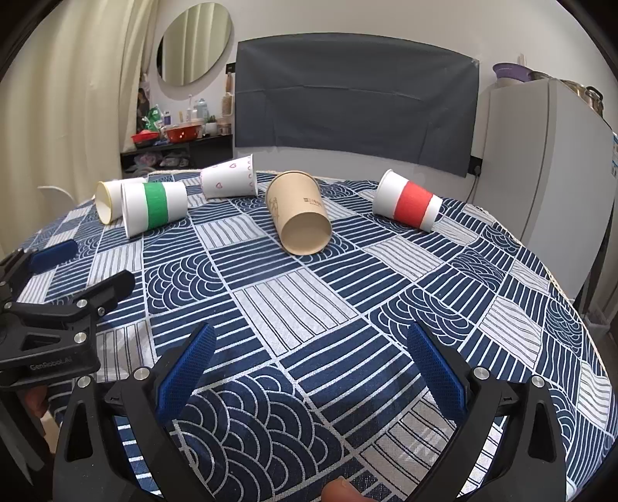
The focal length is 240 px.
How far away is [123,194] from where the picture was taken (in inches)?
9.16

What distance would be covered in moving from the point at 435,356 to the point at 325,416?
0.216 feet

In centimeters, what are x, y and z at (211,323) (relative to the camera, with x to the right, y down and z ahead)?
(-6.9, 4.7, 15.4)

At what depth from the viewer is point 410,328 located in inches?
4.45

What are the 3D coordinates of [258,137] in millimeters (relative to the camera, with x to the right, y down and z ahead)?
(-240, -588, 1047)

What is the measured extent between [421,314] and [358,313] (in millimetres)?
53

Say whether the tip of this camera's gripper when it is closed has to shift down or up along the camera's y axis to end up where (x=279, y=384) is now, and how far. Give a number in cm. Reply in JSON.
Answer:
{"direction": "down", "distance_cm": 3.6}

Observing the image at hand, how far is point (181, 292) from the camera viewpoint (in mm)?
178

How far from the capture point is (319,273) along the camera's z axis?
213mm

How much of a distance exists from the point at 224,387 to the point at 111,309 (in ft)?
0.265

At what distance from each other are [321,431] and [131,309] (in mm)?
168

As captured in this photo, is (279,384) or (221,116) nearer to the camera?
(279,384)

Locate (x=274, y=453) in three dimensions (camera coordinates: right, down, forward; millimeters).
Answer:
(-16, 95, 85)

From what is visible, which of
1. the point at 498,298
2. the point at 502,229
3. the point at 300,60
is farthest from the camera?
the point at 300,60

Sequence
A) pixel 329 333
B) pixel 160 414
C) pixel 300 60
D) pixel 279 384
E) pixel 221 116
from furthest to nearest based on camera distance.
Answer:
pixel 221 116
pixel 300 60
pixel 329 333
pixel 279 384
pixel 160 414

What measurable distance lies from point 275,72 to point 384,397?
3.988ft

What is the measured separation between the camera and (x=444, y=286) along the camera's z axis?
20.6cm

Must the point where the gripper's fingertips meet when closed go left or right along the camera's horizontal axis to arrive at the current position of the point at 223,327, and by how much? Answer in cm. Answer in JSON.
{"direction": "left", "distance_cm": 6.0}

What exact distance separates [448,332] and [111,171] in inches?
58.41

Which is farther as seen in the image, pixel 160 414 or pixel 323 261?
pixel 323 261

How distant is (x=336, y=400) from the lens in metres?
0.114

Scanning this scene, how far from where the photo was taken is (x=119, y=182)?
281mm

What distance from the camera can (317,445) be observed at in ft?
0.297

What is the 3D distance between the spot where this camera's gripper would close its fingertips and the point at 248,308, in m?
0.062

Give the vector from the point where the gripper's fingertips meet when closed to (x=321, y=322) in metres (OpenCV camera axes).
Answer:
(0.008, 0.010, 0.035)

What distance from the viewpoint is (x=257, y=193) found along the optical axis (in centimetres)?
40.2

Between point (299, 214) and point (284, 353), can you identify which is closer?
point (284, 353)
